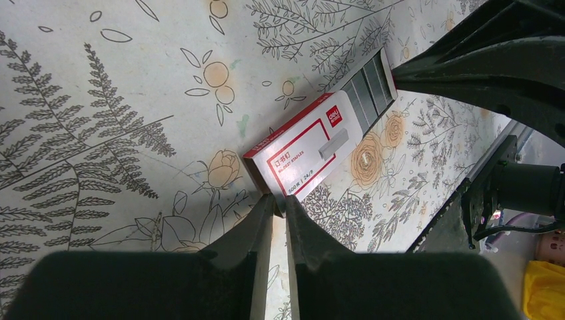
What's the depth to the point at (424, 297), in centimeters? Around 3.1 cm.
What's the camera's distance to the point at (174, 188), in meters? Looks like 0.123 m.
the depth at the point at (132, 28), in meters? 0.107 m or so.
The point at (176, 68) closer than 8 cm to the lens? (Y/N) N.
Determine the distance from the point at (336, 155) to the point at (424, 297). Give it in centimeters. Looks like 13.9 cm.
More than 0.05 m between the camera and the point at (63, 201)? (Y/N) Y.
